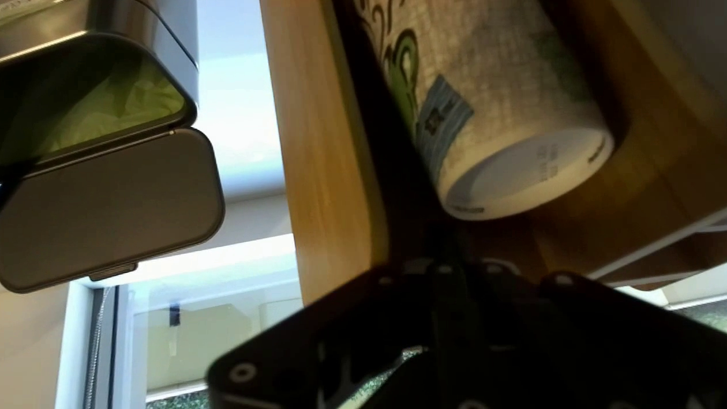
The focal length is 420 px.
**Find the depth of the spot at pixel [521, 100]. Use inches. Number only.**
5.3

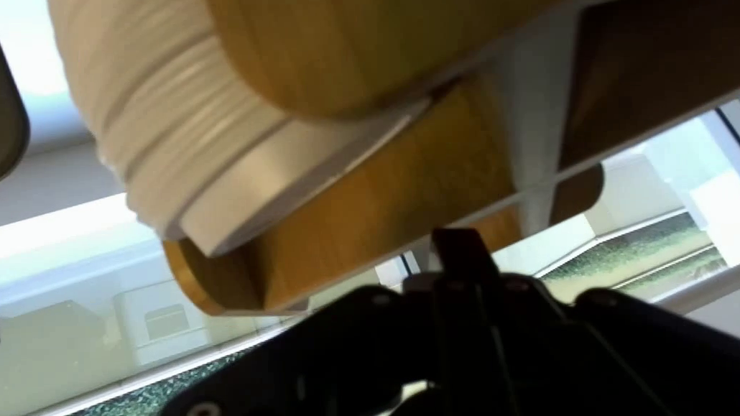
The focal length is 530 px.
**Find the depth of the spot at pixel [738, 270]. Use inches. Number only.**
44.6

